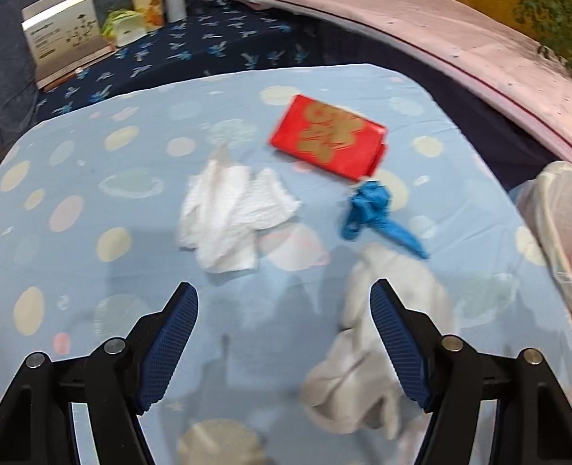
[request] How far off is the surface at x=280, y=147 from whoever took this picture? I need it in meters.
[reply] Its depth is about 0.265 meters.
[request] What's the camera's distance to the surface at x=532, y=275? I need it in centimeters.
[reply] The depth is 19.5 centimeters.
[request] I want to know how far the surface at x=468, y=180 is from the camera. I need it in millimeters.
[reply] Close to 259 millimeters.
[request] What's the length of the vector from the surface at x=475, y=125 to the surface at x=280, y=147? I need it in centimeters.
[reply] About 48.8 centimeters.
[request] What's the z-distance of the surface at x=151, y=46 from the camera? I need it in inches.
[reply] It's roughly 22.4 inches from the lens.
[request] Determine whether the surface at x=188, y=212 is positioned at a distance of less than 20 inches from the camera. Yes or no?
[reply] Yes
